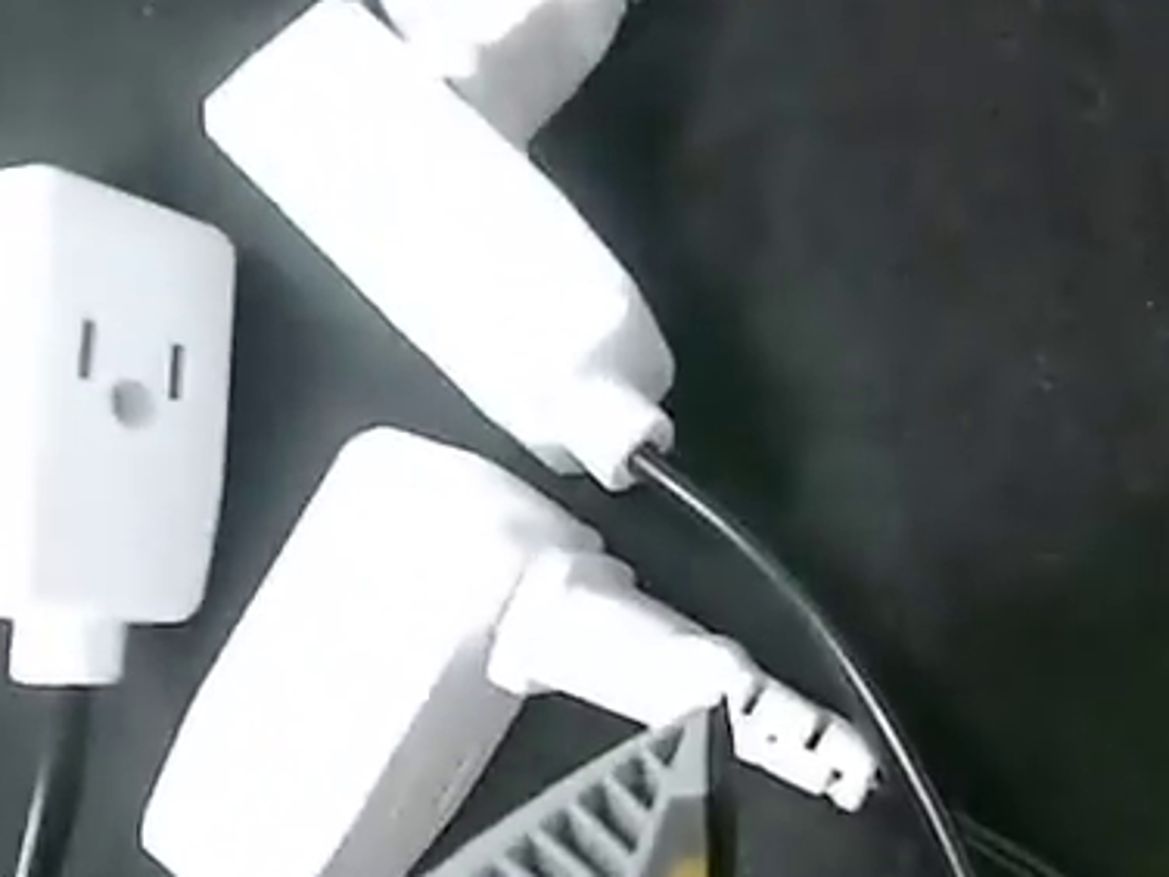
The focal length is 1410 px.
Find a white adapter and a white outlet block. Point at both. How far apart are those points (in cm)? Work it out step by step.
White adapter: pixel (346, 691), depth ~ 13.5 cm
White outlet block: pixel (66, 377), depth ~ 15.4 cm
Offset across the image ~ 4.8 cm
Depth offset = 15.4 - 13.5 = 1.9 cm
Straight-line distance = sqrt(offset across the image**2 + depth offset**2) = sqrt(4.8**2 + 1.9**2) = 5.2 cm
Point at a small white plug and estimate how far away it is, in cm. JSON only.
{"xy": [781, 726], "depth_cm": 13.6}
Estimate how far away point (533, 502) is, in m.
0.142
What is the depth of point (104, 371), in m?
0.157
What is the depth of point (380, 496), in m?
0.136
